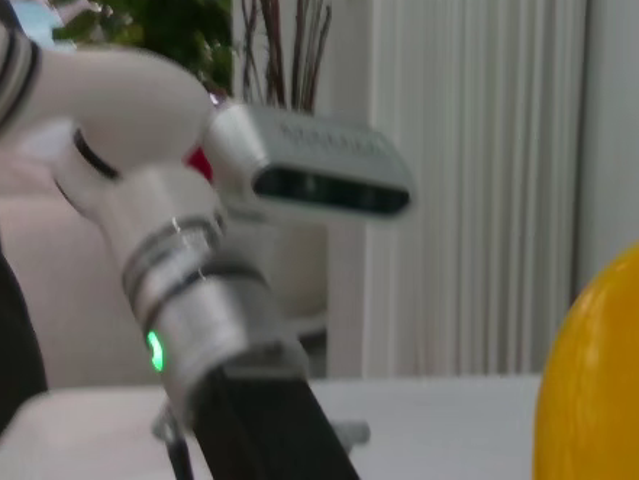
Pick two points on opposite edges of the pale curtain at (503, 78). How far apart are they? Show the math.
Actual size ≈ 39.0 cm
Opposite edges: (369, 77), (580, 79)
Size in the image = √((580 − 369)² + (79 − 77)²) = 211 px
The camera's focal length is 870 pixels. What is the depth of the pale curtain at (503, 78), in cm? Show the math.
Distance = focal length × actual size / size in the image = 870 × 39.0 / 211 = 160.8 cm
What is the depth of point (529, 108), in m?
1.58
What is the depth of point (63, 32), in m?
2.88
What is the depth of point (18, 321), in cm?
126.4
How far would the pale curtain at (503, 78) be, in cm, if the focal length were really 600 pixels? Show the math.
Distance = focal length × actual size / size in the image = 600 × 39.0 / 211 = 110.9 cm
